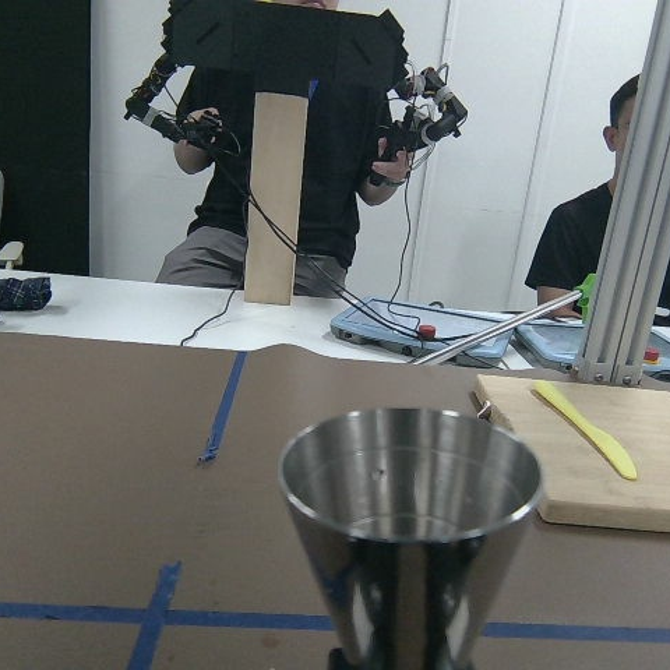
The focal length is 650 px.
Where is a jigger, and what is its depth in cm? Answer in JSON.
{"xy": [411, 501], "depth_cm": 20.3}
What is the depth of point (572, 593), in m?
0.36
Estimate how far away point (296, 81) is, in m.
1.18
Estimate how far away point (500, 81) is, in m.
2.46
